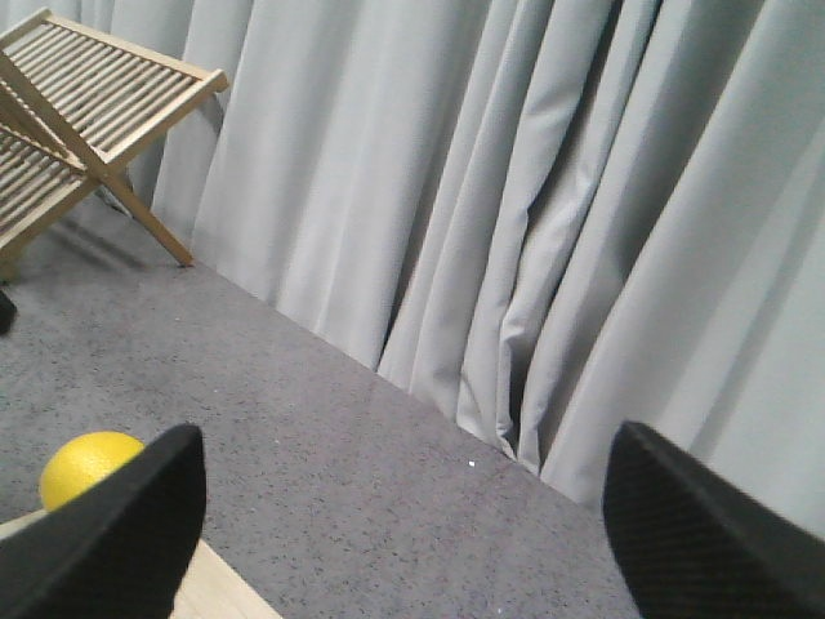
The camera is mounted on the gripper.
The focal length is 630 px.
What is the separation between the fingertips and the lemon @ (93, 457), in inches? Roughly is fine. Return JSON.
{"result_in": 13}

